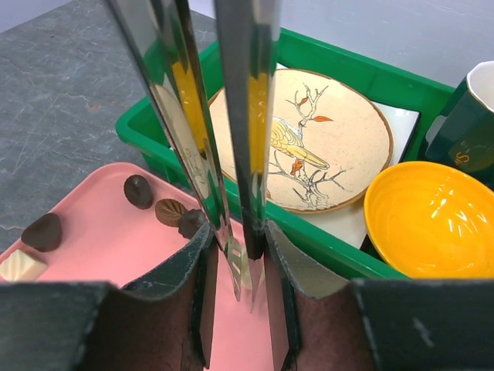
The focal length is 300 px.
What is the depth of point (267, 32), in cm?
5.1
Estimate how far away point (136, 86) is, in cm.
40.8
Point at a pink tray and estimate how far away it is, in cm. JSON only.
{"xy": [116, 241], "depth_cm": 28.0}
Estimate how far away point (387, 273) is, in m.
0.208
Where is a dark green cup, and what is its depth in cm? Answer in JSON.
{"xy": [458, 141], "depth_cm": 26.1}
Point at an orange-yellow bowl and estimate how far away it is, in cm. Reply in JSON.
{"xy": [429, 212], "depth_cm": 26.8}
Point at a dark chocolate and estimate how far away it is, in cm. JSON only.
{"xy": [42, 235], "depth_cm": 26.2}
